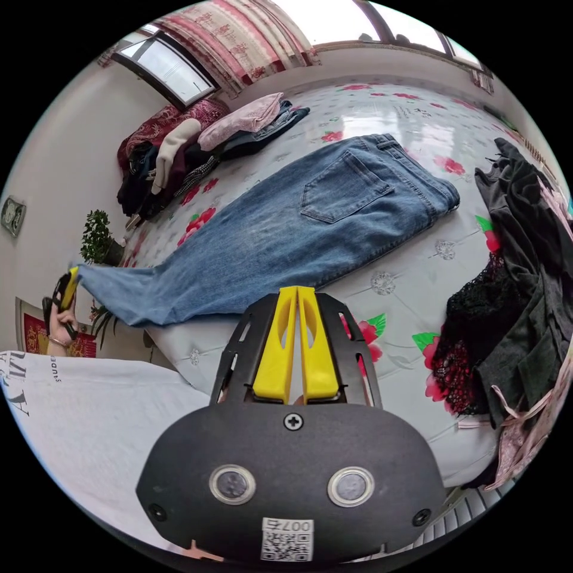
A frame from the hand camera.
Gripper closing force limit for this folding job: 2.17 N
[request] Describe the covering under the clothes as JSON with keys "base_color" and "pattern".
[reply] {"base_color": "white", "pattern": "red flowers with green leaves"}
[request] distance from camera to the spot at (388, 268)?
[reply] 20.6 cm
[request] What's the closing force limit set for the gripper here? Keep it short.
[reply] 2.17 N
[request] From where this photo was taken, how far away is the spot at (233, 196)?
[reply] 42.5 cm
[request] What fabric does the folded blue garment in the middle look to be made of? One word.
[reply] Denim
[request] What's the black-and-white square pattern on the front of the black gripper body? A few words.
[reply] A QR code label
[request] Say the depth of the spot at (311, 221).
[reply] 26.4 cm
